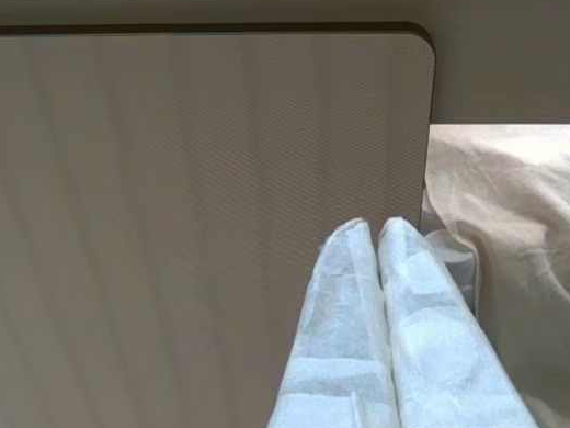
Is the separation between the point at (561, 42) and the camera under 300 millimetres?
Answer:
No.
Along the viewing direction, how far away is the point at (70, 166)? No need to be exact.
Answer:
The depth is 507 millimetres.
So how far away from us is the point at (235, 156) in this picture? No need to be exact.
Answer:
It's roughly 494 millimetres from the lens.
